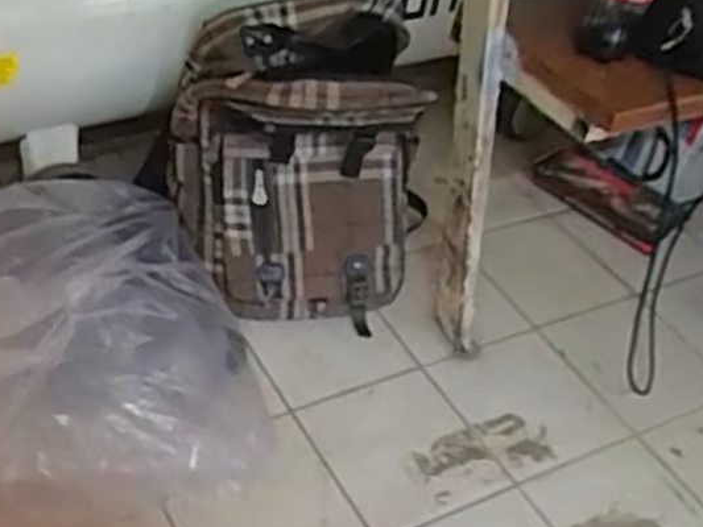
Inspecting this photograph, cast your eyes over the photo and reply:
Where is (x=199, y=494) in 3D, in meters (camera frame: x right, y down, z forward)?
(-0.165, 0.252, 1.008)

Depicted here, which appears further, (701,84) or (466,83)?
(466,83)

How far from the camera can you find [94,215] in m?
1.074

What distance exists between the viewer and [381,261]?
1.209 m

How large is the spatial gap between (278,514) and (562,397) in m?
0.413

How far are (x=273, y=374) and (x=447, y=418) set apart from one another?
220 millimetres

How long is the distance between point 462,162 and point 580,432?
361mm

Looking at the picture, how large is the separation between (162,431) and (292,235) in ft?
1.118

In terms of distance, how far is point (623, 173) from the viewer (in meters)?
1.548

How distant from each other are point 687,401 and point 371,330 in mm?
403

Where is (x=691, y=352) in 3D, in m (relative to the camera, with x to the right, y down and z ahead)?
(0.446, 0.118, 1.290)

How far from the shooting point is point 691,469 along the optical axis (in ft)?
3.803

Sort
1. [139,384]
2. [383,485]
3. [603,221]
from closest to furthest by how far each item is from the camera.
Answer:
[139,384] → [383,485] → [603,221]

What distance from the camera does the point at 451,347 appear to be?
4.080 ft

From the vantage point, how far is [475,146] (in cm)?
112.0

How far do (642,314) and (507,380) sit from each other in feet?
0.684

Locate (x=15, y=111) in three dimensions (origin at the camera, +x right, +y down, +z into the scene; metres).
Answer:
(-0.393, -0.179, 1.065)

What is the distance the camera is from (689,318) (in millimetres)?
1330

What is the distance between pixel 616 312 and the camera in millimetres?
1319

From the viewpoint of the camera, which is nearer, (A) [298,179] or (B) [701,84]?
(B) [701,84]

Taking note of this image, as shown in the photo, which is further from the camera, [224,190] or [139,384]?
[224,190]

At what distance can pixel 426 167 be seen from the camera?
1.546 metres

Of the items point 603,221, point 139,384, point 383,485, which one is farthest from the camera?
point 603,221
